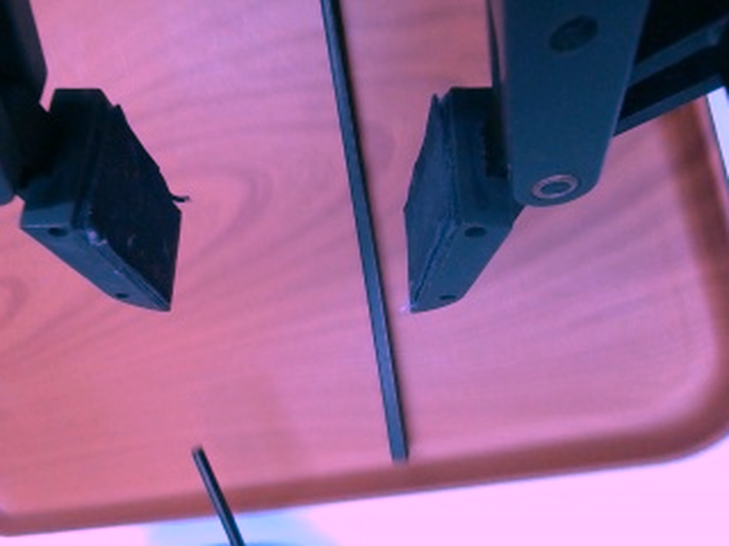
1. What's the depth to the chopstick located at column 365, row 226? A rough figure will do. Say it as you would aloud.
seventeen centimetres
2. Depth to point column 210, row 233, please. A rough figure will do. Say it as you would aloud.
eighteen centimetres
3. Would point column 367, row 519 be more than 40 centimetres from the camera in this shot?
no
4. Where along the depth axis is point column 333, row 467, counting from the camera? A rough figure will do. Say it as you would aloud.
twenty centimetres
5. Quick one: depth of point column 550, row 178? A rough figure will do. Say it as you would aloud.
seven centimetres
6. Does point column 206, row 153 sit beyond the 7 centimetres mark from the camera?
yes
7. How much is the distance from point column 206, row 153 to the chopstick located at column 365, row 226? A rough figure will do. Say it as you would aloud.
six centimetres
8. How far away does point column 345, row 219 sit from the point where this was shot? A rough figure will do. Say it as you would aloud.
seventeen centimetres
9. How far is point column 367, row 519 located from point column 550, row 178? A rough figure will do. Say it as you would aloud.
seventeen centimetres
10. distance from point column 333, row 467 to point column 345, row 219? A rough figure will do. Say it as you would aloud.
ten centimetres
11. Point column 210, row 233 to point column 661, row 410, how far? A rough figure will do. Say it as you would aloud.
sixteen centimetres
